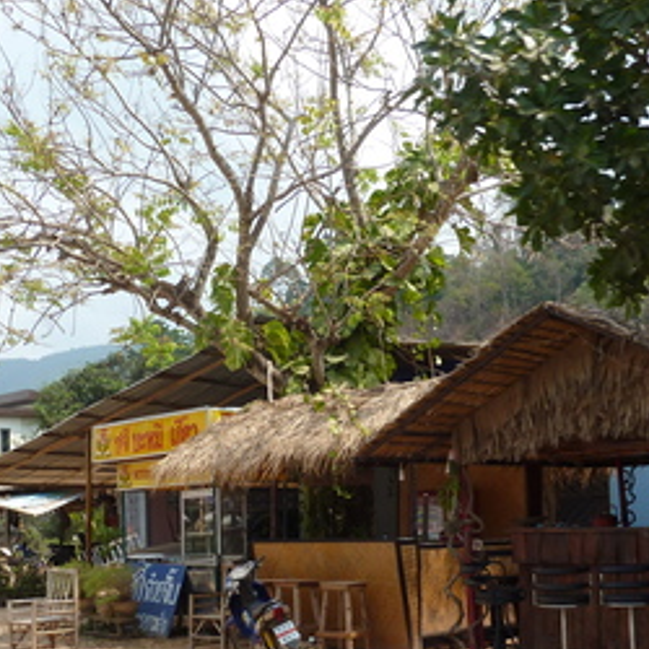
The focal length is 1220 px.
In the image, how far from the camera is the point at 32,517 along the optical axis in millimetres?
33452

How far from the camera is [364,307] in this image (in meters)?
15.7

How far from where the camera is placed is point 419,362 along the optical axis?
59.5ft

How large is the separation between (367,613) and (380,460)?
2.18m

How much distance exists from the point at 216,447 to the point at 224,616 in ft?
7.73

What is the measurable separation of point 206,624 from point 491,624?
7.02 m

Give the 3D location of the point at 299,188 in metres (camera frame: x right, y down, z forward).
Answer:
(-0.30, -1.69, 15.80)

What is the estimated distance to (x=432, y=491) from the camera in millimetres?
15096

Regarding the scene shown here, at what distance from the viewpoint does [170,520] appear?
20.6 m

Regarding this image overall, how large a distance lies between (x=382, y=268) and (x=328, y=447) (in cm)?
259

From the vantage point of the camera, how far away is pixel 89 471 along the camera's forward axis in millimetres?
20293

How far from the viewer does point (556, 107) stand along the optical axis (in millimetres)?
7915

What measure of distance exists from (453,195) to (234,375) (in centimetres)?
650

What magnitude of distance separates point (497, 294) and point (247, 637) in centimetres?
4022

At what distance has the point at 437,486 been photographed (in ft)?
50.0

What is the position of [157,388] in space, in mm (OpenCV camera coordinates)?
(-2694, 1036, 19876)

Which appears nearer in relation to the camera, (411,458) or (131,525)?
(411,458)

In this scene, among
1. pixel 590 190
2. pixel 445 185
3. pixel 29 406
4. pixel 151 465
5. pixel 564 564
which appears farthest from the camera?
pixel 29 406

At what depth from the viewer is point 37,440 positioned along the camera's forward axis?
69.4 feet

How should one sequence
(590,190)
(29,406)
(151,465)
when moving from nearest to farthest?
(590,190) < (151,465) < (29,406)

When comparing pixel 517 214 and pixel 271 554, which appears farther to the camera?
pixel 271 554

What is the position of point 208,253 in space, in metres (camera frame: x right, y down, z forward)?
(-1.46, -0.89, 15.94)
